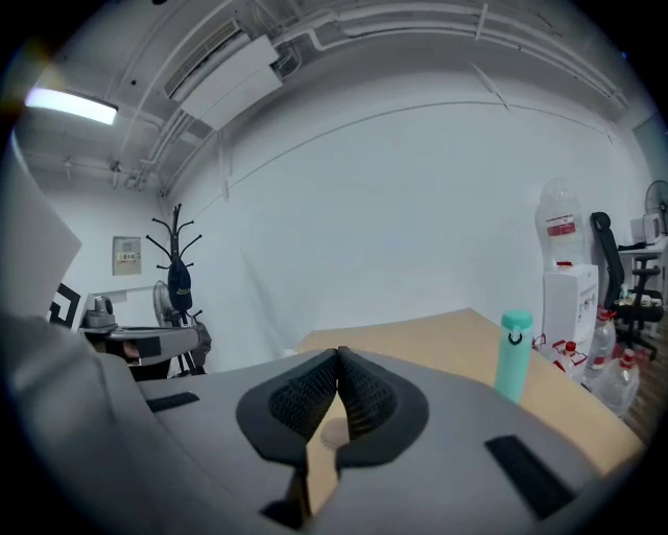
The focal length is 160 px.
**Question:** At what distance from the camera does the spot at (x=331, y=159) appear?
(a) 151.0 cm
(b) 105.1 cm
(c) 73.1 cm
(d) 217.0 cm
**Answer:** b

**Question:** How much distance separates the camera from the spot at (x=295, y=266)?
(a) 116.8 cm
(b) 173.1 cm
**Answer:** a

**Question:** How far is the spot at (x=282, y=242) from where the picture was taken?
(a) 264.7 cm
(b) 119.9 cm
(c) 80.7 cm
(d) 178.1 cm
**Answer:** b

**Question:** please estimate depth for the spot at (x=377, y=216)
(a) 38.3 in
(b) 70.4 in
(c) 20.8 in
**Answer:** a

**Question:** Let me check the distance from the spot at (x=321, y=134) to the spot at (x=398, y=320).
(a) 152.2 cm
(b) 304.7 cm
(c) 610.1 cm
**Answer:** a

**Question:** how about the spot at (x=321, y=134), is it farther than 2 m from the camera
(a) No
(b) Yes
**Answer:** a

